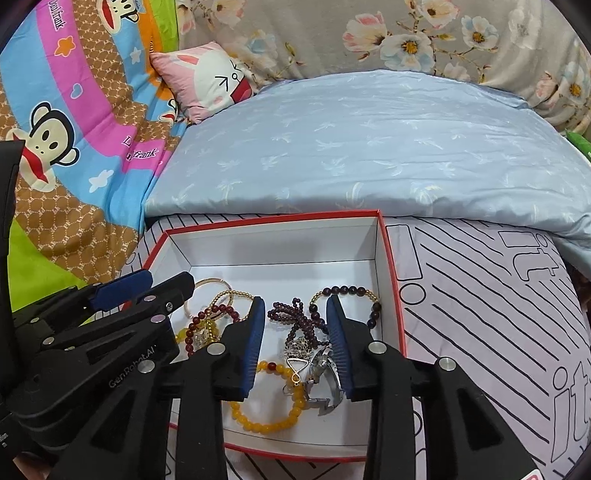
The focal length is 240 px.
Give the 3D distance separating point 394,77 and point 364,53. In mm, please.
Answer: Just about 166 mm.
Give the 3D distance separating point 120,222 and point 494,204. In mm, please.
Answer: Just about 588 mm.
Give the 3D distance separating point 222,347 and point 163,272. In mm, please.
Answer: Just about 197 mm.
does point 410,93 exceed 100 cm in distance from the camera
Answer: no
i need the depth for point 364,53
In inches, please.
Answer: I'd say 26.9 in.
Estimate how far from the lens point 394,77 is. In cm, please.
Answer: Approximately 66.2 cm.
